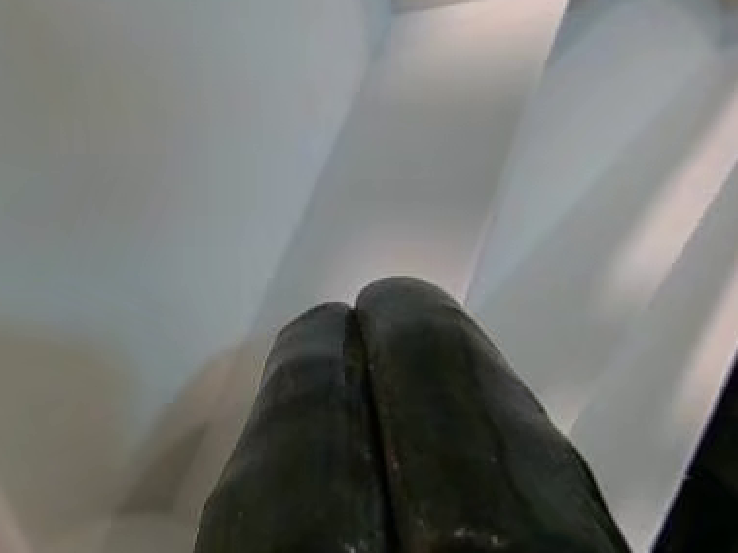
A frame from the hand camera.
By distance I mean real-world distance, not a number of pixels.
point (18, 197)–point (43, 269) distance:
0.9 centimeters
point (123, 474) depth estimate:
10.4 centimeters
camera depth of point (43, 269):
9.3 centimeters
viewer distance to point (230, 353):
11.9 centimeters
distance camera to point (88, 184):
9.7 centimeters
